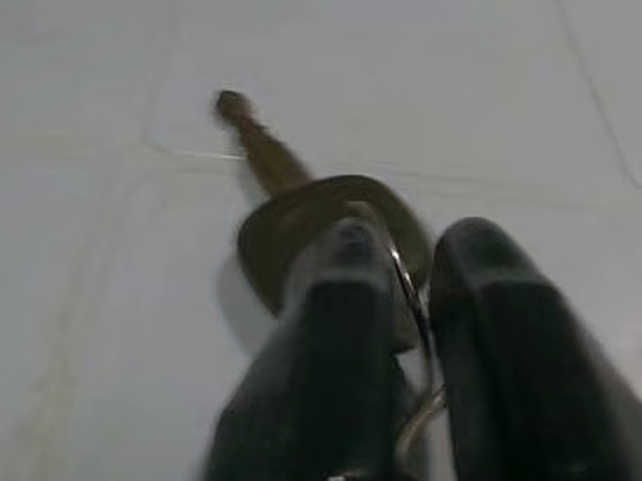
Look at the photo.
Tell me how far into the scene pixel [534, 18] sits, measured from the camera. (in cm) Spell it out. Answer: Eighteen centimetres
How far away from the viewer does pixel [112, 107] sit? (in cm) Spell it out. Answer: Sixteen centimetres
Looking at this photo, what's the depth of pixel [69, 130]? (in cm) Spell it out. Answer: Sixteen centimetres
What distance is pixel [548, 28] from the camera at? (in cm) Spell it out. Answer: Seventeen centimetres
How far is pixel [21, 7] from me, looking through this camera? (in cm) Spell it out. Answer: Nineteen centimetres
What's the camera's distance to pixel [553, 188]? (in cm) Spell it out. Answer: Fourteen centimetres
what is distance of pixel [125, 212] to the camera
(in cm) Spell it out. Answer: Fourteen centimetres
